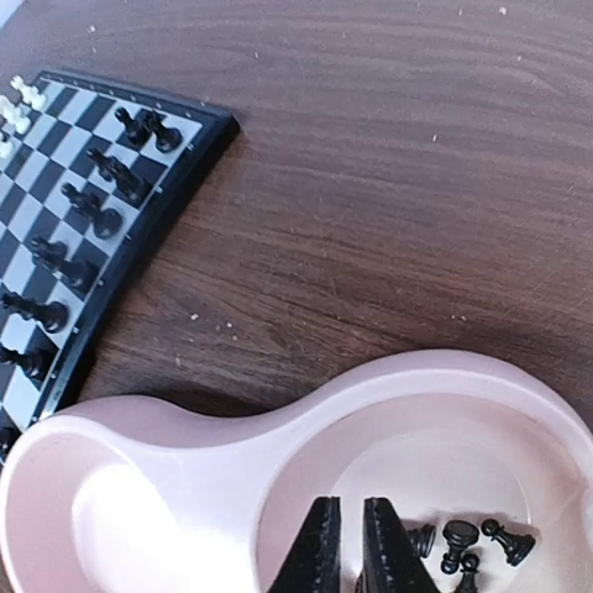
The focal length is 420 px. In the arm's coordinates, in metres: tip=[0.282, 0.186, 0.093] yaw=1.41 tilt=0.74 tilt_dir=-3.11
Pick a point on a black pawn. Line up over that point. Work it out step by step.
Black pawn: pixel (518, 546)
Spot straight below the gripper: (351, 518)
Gap right in the image ≈ 0.056 m
Gap up in the image ≈ -0.034 m
Image right, in the arm's axes = (cos(yaw), sin(yaw)) = (cos(1.41), sin(1.41)) = (0.160, 0.987)
Image up, in the arm's axes = (-sin(yaw), cos(yaw)) = (-0.987, 0.160)
Move = gap right * image right + gap up * image up = 0.056 * (0.160, 0.987) + (-0.034) * (-0.987, 0.160) = (0.043, 0.050) m
New position = tip + move = (0.282, 0.186) + (0.043, 0.050) = (0.325, 0.236) m
Length of the move = sqrt(0.043^2 + 0.050^2) = 0.066 m
Lined up to begin with (within 0.02 m)? 0.066 >= 0.02, so no
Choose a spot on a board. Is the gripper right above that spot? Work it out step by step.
Board: pixel (24, 206)
Spot straight below the gripper: (351, 518)
Gap right in the image ≈ -0.258 m
Gap up in the image ≈ 0.166 m
Image right, in the arm's axes = (cos(yaw), sin(yaw)) = (cos(1.41), sin(1.41)) = (0.160, 0.987)
Image up, in the arm's axes = (-sin(yaw), cos(yaw)) = (-0.987, 0.160)
Move = gap right * image right + gap up * image up = -0.258 * (0.160, 0.987) + 0.166 * (-0.987, 0.160) = (-0.205, -0.228) m
New position = tip + move = (0.282, 0.186) + (-0.205, -0.228) = (0.077, -0.042) m
Length of the move = sqrt((-0.205)^2 + (-0.228)^2) = 0.307 m
Lined up (within 0.02 m)? 0.307 >= 0.02, so no
